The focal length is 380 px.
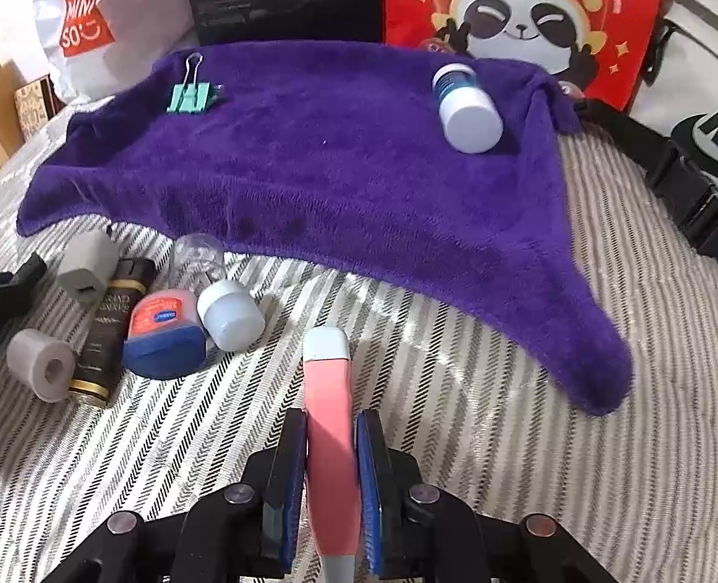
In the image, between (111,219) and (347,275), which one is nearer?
(347,275)

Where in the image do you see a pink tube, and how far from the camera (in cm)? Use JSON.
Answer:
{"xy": [331, 429], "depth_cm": 11.1}

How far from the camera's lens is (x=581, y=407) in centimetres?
13.0

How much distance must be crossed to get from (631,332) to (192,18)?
492 millimetres

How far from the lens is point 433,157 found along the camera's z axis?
220 mm

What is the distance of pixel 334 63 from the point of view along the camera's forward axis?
282 mm

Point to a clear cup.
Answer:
(199, 256)

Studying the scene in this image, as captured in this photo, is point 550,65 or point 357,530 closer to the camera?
point 357,530

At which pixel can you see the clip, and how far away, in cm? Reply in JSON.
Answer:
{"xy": [188, 99], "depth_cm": 26.9}

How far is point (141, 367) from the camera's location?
5.26 inches

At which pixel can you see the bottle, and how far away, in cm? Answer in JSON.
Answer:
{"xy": [467, 108], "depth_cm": 19.9}

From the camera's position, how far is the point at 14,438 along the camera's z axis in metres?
0.12

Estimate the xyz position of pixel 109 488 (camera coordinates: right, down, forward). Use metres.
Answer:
(-0.100, 0.078, 0.113)

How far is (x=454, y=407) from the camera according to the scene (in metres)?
0.14

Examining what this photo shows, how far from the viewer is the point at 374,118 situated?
0.817 feet

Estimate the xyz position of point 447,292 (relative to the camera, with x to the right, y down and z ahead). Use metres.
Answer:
(0.037, 0.000, 0.156)

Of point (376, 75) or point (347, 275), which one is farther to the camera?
point (376, 75)

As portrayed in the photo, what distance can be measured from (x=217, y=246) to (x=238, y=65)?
0.23m

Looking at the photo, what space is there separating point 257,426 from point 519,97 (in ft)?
0.91

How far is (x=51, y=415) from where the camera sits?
130mm

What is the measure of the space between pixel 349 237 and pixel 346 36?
272 mm
